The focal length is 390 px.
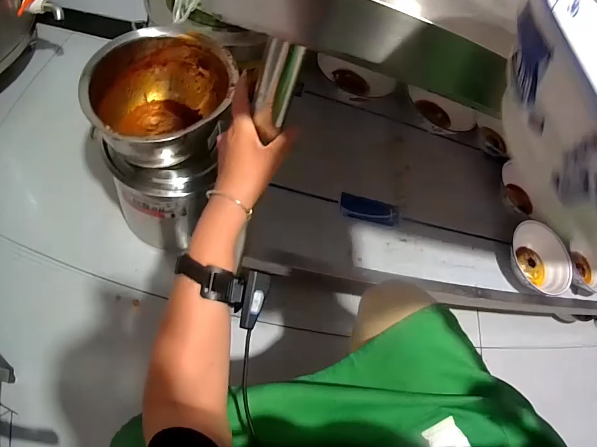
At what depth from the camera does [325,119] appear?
97.2cm

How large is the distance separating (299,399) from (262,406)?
0.170 ft

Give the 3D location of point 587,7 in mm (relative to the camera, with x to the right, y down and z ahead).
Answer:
(226, -174, 208)

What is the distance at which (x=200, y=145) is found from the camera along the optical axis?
66.9 centimetres

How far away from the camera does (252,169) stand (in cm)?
43.5

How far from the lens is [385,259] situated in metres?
0.84

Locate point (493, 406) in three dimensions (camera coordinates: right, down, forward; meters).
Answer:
(0.249, 0.264, 0.440)

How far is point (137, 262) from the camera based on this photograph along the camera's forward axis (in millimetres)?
883

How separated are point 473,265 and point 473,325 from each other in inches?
9.76

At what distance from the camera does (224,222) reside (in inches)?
16.52

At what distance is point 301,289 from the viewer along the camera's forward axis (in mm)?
972

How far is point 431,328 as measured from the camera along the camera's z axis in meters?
0.51

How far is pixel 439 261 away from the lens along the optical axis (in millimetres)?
868

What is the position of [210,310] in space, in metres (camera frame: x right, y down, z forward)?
(-0.097, 0.093, 0.401)
